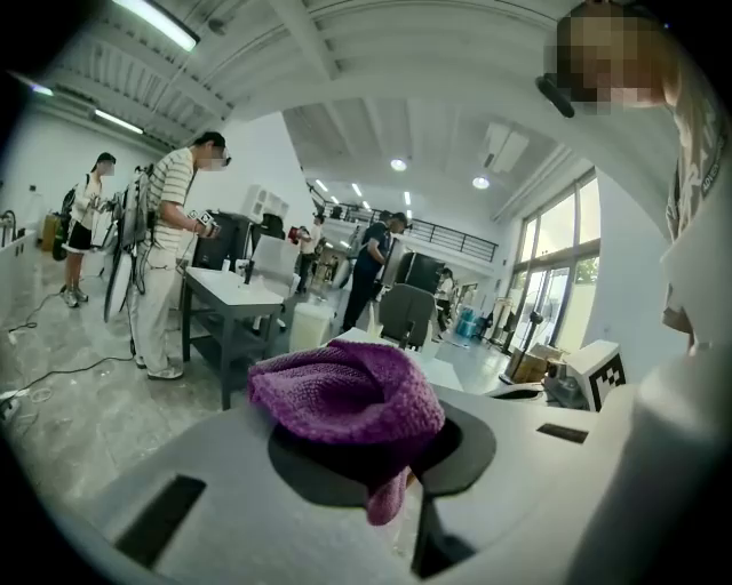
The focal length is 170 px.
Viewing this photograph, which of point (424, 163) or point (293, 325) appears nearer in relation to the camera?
point (293, 325)

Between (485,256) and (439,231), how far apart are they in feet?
6.34

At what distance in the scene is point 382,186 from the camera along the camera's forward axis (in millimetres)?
5773

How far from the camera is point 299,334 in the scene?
51.94 inches

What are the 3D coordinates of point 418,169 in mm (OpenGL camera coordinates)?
(1580, 4379, -5271)

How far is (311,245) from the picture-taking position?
325.1cm

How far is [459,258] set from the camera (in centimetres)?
579.5

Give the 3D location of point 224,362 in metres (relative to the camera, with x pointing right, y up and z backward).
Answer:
(-0.852, -0.401, -0.777)

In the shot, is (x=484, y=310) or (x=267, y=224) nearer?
(x=267, y=224)

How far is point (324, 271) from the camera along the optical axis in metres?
5.26

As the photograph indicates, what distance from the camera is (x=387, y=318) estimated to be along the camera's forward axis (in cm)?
131.6

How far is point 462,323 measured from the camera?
16.262ft

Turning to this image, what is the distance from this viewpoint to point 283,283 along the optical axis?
1.66 meters

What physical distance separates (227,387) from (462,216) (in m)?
7.21

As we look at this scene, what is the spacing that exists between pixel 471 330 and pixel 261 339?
5393mm

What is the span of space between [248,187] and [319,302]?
2643mm

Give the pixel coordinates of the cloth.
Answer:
(349, 391)

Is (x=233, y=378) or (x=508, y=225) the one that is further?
(x=508, y=225)
